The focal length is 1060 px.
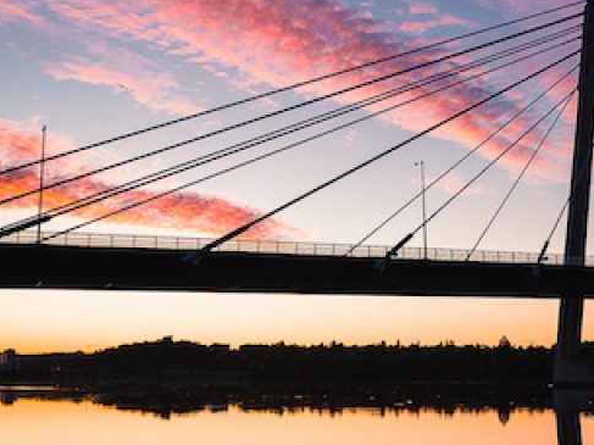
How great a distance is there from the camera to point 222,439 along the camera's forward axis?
4679 centimetres

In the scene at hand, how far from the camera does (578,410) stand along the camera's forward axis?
65.7 meters

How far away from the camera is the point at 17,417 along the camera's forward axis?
69.6 metres

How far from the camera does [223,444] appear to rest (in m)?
43.7

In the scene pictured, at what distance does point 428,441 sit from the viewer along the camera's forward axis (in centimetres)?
4355

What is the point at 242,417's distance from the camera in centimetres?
6870

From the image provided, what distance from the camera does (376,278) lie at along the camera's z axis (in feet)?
264

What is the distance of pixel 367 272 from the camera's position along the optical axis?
79.8 meters
